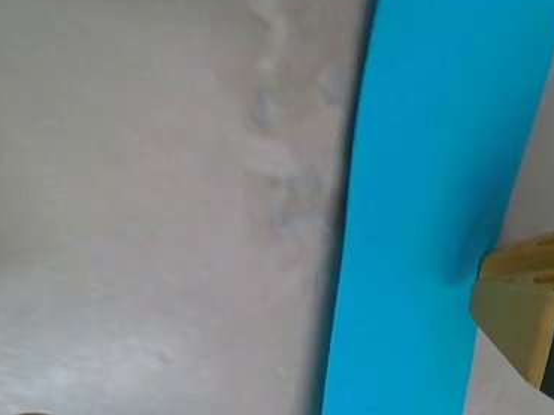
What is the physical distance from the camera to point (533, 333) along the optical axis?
189mm

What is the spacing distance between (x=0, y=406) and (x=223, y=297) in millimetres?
58

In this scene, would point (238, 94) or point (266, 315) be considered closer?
point (238, 94)

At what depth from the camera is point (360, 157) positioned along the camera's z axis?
0.18 metres

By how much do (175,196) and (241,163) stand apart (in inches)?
0.78

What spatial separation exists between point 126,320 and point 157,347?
13 millimetres

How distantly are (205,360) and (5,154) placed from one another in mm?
77

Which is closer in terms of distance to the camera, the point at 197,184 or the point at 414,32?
the point at 197,184

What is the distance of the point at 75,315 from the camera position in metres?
0.13

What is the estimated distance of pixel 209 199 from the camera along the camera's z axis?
0.15m

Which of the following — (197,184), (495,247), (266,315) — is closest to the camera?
(197,184)

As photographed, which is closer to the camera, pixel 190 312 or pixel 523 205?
pixel 190 312

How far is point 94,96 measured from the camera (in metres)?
0.12

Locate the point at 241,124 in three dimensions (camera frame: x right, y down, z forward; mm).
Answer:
(-9, -21, 147)

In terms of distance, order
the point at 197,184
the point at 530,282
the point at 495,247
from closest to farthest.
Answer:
the point at 197,184 < the point at 530,282 < the point at 495,247

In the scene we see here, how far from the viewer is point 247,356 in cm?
17.0

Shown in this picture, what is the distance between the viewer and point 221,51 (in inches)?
5.46

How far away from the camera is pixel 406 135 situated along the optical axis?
18.6 centimetres

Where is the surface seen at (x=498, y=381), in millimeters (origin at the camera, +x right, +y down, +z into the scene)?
(109, 85, 279)

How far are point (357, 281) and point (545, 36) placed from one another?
0.401 ft

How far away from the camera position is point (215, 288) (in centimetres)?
15.6

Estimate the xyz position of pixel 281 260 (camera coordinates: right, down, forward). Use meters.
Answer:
(0.001, 0.015, 0.168)

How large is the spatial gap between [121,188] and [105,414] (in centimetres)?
5.8
